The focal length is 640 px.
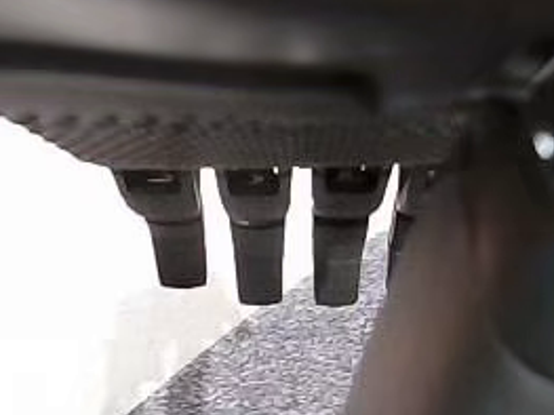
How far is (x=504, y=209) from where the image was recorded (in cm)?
5.4

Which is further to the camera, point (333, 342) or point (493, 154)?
point (333, 342)

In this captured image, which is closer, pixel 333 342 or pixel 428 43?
pixel 428 43

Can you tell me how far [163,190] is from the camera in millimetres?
139

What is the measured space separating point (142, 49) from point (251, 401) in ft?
1.899

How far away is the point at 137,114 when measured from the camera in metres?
0.072

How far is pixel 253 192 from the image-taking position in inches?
5.99

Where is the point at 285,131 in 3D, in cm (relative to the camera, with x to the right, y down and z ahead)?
(0.1, -0.8, 7.5)

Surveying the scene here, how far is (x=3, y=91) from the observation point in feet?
0.219

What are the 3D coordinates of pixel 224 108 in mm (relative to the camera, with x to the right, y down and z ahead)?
(-5, -10, 68)

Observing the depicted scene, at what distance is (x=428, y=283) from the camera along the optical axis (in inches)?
2.38

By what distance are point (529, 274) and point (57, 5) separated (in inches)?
1.74

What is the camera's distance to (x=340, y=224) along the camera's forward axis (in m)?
0.149

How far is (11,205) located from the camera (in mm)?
643

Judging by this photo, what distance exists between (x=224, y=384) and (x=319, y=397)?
96mm

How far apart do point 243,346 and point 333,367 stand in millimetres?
94

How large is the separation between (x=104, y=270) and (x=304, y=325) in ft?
0.680

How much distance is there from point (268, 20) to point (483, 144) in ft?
0.071

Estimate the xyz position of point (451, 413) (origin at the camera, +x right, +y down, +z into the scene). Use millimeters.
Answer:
(16, 19, 55)

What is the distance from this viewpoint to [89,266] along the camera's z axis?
63.0cm
